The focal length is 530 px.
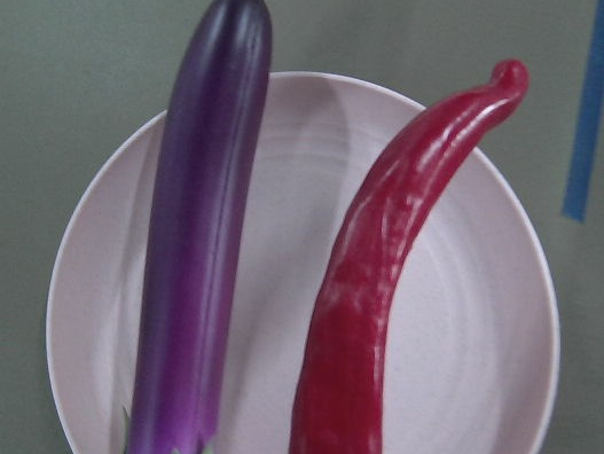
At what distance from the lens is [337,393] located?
129 millimetres

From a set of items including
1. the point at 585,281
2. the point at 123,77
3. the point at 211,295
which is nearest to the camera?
the point at 211,295

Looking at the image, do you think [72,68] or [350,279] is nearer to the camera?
[350,279]

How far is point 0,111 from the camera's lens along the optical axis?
312 mm

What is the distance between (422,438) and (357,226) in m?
0.135

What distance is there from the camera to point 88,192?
25.5 centimetres

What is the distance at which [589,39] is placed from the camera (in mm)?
262

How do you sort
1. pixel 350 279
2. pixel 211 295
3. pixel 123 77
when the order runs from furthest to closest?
pixel 123 77 > pixel 211 295 > pixel 350 279

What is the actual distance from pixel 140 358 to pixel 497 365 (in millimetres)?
153

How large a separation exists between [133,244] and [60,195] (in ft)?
0.208

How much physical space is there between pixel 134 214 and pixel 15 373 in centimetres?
11.3

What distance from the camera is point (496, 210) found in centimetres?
23.2

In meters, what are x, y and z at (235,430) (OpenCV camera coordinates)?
(-0.032, 0.097, 0.251)

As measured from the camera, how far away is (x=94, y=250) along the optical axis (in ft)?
0.856

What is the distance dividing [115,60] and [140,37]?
19 millimetres

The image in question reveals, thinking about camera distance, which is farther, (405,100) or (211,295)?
(405,100)

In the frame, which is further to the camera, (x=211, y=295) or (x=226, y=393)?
(x=226, y=393)

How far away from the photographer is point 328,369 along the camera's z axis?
0.132 m

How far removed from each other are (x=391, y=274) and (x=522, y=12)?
0.196 m

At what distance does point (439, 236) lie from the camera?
246mm

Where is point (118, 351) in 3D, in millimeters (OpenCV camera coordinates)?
(-91, 62, 261)

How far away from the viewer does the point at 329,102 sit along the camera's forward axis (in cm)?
25.4

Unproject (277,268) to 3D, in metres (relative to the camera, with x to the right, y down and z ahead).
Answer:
(-0.012, 0.021, 0.261)
